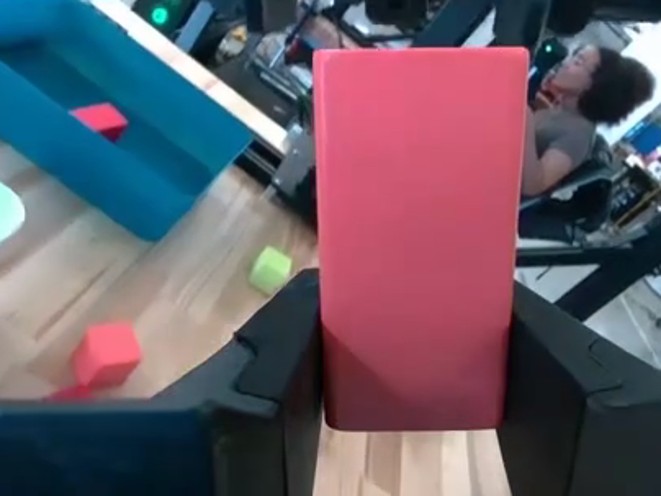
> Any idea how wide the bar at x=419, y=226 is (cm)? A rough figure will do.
3 cm
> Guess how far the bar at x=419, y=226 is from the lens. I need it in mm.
80 mm
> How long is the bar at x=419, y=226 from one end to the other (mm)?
60 mm
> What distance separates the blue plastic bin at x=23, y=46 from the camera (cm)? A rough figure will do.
54 cm
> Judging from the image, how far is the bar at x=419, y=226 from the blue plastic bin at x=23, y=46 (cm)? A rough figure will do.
61 cm
